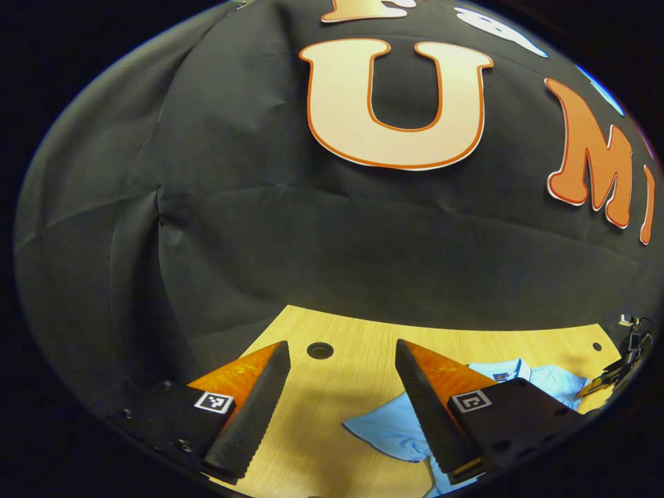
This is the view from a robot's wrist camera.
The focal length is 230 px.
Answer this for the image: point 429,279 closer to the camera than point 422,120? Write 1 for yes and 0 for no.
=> 0
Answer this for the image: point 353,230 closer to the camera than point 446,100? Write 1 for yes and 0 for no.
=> 0
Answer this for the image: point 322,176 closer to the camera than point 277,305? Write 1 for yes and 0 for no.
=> 1
